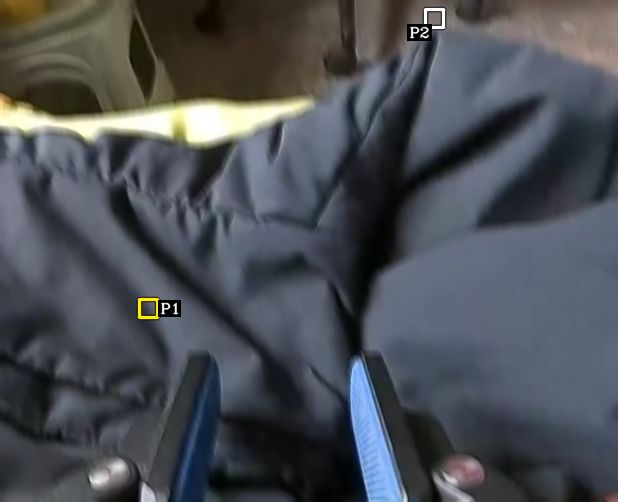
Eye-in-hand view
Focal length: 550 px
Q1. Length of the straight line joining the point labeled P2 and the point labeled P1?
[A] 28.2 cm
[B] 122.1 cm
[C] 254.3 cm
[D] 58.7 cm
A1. [B] 122.1 cm

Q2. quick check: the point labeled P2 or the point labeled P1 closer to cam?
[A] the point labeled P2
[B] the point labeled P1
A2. [B] the point labeled P1

